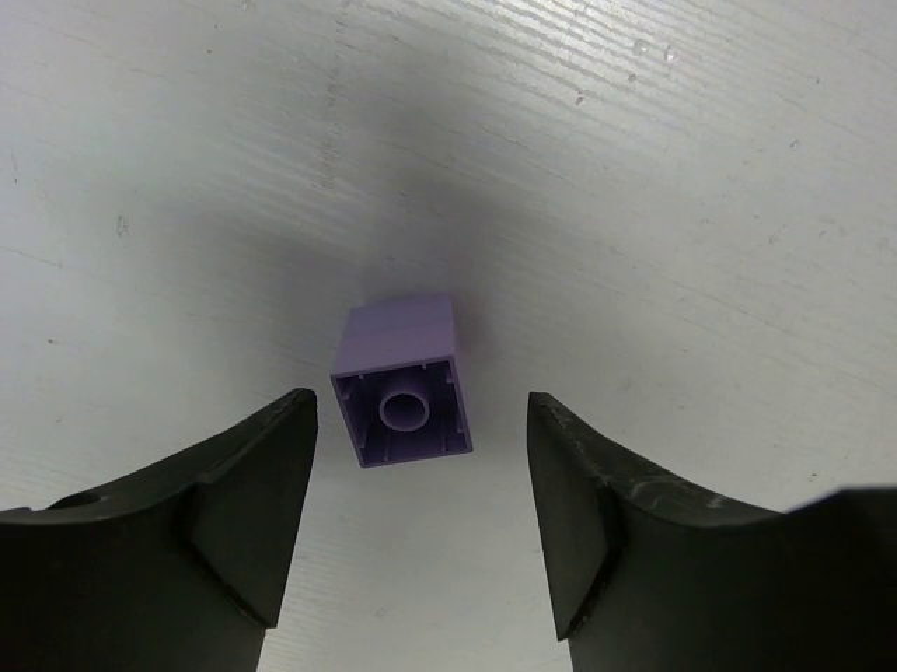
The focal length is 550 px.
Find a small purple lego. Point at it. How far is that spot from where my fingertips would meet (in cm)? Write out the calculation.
Where the fingertips would meet: pixel (418, 403), depth ≈ 14.9 cm
Small purple lego: pixel (394, 377), depth ≈ 14.6 cm
Forward = object depth - fingertip depth = 14.6 - 14.9 = -0.3 cm
Right of the fingertips ≈ -0.6 cm
Down from the fingertips ≈ -0.7 cm
Total distance = sqrt(forward^2 + right^2 + down^2) = sqrt((-0.3)^2 + (-0.6)^2 + (-0.7)^2) = 1.0 cm
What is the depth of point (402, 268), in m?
0.167
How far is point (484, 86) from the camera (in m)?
0.143
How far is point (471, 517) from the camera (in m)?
0.218
